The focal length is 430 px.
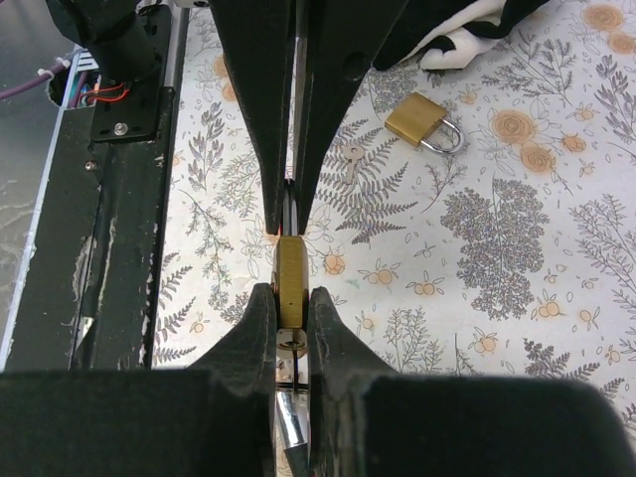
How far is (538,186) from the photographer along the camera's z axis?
0.392m

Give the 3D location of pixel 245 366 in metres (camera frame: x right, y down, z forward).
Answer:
(-0.013, 0.024, 0.079)

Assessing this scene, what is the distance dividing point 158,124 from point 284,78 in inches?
14.53

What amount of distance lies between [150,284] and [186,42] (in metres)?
0.298

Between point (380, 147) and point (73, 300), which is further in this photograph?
point (380, 147)

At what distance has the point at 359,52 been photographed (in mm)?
115

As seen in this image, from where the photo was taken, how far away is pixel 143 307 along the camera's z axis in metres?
0.364

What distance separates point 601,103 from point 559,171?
3.63 inches

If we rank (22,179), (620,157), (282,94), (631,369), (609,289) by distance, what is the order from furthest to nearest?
(22,179), (620,157), (609,289), (631,369), (282,94)

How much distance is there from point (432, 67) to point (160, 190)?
29.6cm

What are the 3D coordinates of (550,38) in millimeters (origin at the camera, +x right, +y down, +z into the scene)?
(244, -212, 464)

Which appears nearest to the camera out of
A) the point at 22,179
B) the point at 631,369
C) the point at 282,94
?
the point at 282,94

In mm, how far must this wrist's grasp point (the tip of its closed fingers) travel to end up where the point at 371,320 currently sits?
212

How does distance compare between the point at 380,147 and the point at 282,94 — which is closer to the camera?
the point at 282,94

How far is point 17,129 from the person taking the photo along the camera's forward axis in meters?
0.454

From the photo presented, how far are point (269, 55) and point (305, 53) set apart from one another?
13 millimetres

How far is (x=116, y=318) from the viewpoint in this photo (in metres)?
0.361

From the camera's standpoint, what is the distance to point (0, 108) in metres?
0.469

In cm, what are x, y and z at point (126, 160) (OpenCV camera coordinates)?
(-19.6, -8.0, 43.0)

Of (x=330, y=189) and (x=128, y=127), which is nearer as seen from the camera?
(x=330, y=189)

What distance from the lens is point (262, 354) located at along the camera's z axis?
0.282 feet

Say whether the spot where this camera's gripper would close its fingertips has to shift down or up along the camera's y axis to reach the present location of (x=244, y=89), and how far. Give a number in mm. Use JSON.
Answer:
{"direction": "up", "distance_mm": 62}

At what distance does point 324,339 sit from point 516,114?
1.336ft

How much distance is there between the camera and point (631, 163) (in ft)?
1.299

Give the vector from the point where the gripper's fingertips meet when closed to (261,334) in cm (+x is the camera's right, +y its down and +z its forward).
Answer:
(-0.5, 0.2, -5.2)

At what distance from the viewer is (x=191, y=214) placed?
0.400 metres

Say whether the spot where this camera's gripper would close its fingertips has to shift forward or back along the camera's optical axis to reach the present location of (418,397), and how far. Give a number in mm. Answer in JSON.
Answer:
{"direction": "back", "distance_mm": 116}
